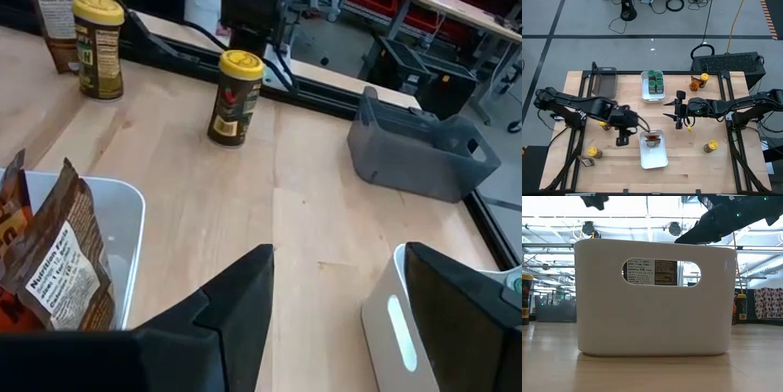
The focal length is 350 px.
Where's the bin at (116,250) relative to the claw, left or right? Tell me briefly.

Left, that's it.

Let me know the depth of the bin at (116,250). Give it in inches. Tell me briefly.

11.3 inches from the camera.

